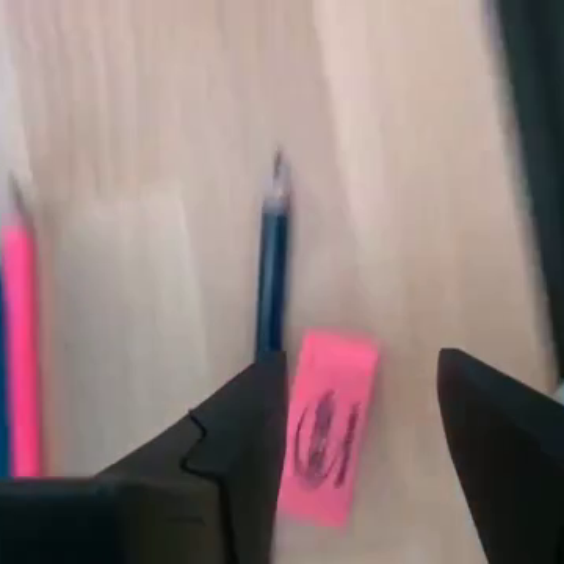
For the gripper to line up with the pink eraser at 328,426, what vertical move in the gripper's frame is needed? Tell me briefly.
3.0 centimetres down in the wrist view.
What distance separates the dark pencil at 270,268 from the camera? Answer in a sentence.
It's roughly 14.2 centimetres from the lens.
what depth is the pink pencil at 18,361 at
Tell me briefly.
15.3 centimetres, roughly.
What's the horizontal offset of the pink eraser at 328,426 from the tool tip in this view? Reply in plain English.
Roughly 0.8 centimetres to the left for the pink eraser at 328,426.
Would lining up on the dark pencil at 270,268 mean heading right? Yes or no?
no
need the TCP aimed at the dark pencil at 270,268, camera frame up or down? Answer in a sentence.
The answer is up.
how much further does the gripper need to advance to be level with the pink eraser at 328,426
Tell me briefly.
2.4 centimetres more.
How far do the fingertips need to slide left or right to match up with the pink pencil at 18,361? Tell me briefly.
Should be 10.2 centimetres to the left.
